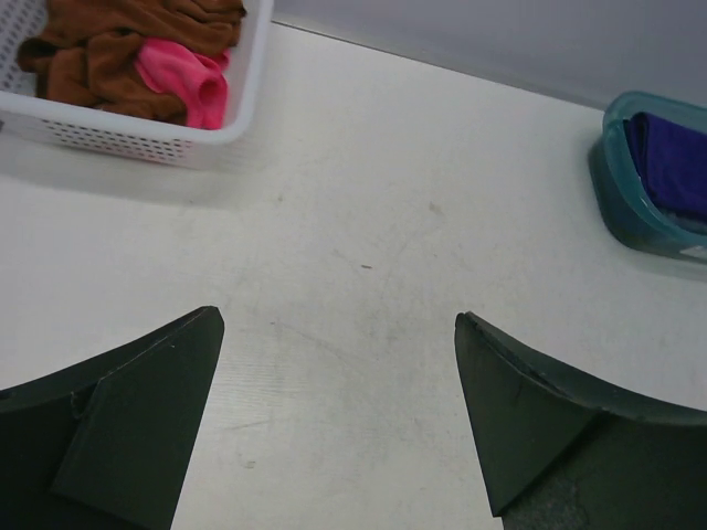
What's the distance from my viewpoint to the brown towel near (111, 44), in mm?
It's 428mm away.
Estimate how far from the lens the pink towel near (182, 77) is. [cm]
Looks like 45.3cm.
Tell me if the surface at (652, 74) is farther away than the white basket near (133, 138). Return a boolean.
true
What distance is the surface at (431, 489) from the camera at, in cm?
It's about 41.4cm away.
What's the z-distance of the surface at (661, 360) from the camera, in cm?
Roughly 55.2cm from the viewpoint.
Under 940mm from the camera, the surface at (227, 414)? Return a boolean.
true
